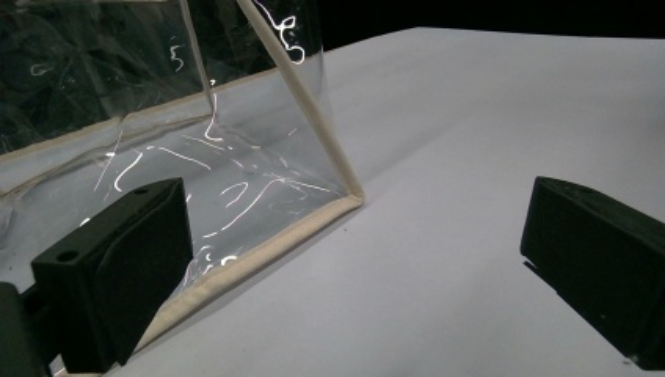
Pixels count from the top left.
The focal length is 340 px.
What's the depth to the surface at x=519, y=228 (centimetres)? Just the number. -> 19.4
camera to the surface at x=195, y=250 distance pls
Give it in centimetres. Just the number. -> 20.5
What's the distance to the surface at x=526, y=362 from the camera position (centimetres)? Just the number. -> 13.3
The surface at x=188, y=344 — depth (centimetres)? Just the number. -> 15.2
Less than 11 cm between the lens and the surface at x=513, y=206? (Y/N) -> N
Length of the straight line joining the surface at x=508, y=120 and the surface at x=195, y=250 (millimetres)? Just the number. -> 283
